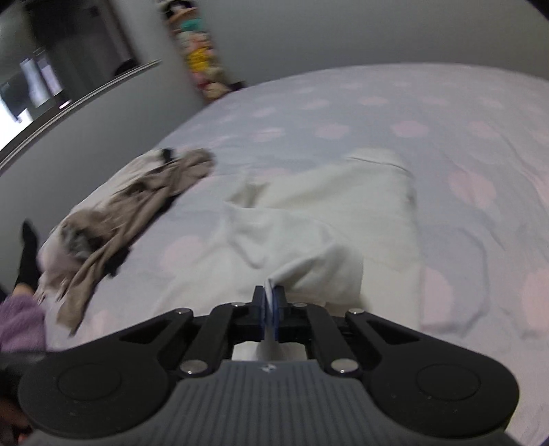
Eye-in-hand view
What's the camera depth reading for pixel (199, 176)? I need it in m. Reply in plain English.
That's 0.481 m.
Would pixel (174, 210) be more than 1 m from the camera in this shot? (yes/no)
No.
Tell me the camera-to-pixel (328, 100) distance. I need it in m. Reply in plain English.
Its depth is about 0.585 m.
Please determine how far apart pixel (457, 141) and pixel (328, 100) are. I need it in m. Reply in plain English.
About 0.364 m, straight-line.
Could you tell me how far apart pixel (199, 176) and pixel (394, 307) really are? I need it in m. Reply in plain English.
About 0.412 m apart.
